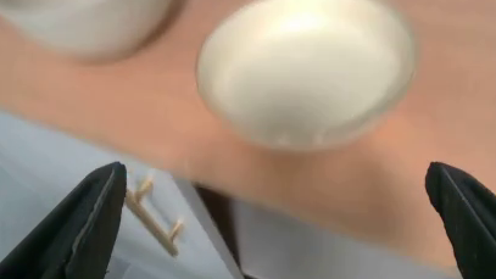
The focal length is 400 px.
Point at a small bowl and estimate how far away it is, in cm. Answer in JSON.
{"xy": [306, 62], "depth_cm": 28.1}
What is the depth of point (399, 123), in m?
0.24
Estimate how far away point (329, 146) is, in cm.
24.0
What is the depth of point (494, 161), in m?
0.22
